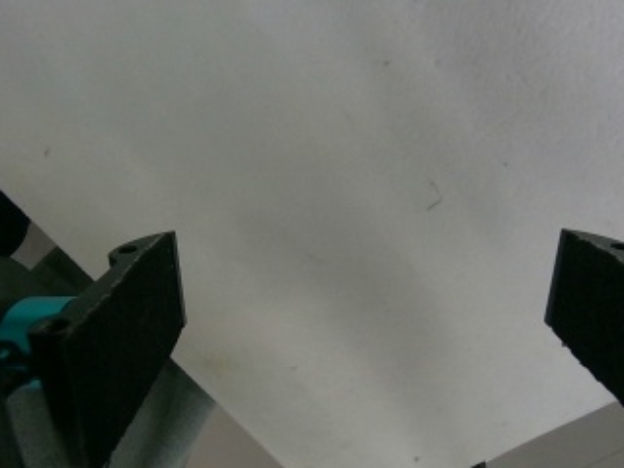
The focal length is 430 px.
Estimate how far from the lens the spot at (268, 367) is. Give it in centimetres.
13.6 cm
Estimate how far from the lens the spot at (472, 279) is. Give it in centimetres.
12.7 cm
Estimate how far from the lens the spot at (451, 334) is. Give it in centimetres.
13.3 cm
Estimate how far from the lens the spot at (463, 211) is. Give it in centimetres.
11.9 cm
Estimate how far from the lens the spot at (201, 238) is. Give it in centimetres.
12.0 cm
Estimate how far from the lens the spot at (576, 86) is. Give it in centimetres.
10.8 cm
